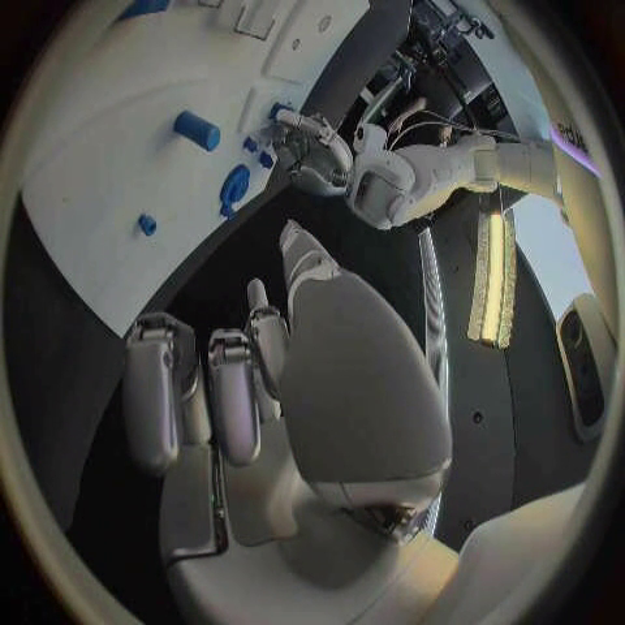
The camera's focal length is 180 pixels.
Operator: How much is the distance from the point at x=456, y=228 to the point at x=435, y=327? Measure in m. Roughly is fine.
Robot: Somewhere around 1.3 metres.
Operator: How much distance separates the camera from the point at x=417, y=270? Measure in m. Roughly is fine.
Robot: Somewhere near 1.9 metres.
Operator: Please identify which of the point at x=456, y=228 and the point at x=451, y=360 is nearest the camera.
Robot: I'd say the point at x=451, y=360.
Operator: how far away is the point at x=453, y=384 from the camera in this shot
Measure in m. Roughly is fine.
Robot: Maybe 1.1 metres.
